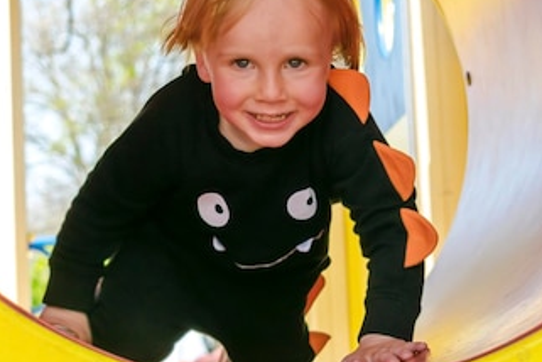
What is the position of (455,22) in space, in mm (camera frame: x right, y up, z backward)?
(321, 275, -2459)

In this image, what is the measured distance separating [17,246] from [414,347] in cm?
211

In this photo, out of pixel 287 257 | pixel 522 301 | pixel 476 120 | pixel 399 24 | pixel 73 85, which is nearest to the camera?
pixel 522 301

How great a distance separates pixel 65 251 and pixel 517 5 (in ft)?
2.57

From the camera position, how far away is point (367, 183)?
184cm

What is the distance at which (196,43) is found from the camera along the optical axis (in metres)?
1.94

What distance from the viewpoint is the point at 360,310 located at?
385 cm

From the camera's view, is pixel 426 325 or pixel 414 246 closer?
pixel 414 246

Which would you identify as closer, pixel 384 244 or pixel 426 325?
pixel 384 244

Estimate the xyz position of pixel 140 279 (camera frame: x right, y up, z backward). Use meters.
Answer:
(-0.19, -0.14, -2.04)

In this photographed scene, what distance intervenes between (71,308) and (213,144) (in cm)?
30

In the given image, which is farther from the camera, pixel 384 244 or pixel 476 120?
pixel 476 120

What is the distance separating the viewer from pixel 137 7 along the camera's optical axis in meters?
10.9

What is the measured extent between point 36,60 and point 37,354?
998 cm

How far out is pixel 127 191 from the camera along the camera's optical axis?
6.24 feet

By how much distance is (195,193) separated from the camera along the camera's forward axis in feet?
6.29

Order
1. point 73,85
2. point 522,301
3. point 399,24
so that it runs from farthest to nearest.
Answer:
point 73,85 → point 399,24 → point 522,301

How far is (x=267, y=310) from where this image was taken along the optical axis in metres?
2.07

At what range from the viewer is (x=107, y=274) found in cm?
207

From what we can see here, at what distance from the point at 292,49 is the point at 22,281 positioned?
6.27 feet

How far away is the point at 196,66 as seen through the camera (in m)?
1.96

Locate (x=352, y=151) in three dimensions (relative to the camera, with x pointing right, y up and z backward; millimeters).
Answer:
(108, 39, -1872)

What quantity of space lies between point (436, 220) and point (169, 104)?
141 centimetres
